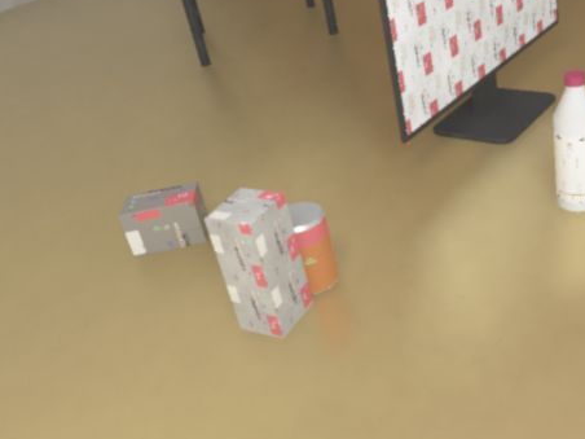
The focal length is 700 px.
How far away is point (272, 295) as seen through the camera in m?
0.870

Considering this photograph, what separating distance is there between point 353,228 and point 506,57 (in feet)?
1.632

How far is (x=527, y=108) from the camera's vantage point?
1.293 meters

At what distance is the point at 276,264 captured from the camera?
86.9 cm

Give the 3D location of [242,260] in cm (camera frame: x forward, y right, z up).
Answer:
(85.8, -5.9, -5.0)

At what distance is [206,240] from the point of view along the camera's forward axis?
3.786ft

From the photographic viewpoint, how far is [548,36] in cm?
162.6

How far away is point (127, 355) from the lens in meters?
0.950

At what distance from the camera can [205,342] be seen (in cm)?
93.4

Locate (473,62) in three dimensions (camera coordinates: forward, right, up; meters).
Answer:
(1.209, 0.320, 0.278)

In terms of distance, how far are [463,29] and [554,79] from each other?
0.349 m

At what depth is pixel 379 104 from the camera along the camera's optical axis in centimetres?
149.2

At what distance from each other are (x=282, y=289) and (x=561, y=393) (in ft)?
1.152

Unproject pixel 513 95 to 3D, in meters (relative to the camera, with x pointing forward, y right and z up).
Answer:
(1.358, 0.442, 0.249)

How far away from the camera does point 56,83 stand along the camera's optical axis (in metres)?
2.168
